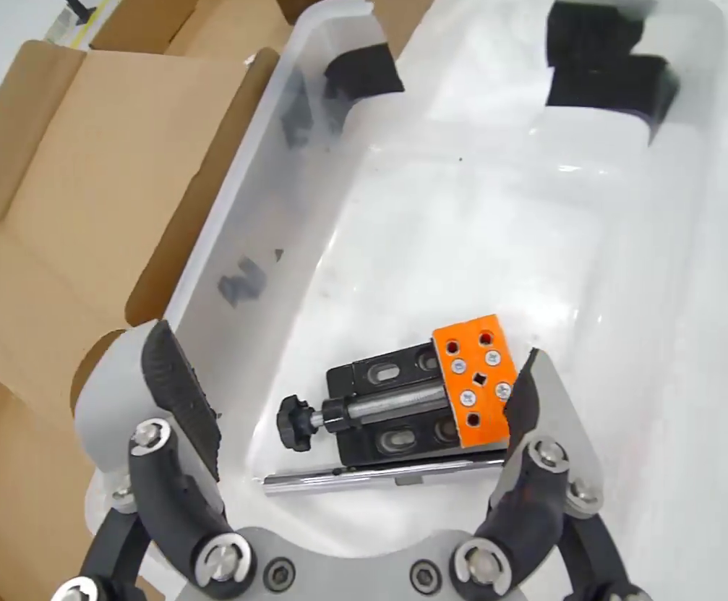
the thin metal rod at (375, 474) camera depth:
19.0 cm
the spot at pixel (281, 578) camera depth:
5.6 cm
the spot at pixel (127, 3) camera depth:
36.5 cm
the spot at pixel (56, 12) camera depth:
191.2 cm
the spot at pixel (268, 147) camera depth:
19.5 cm
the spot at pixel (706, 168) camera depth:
21.1 cm
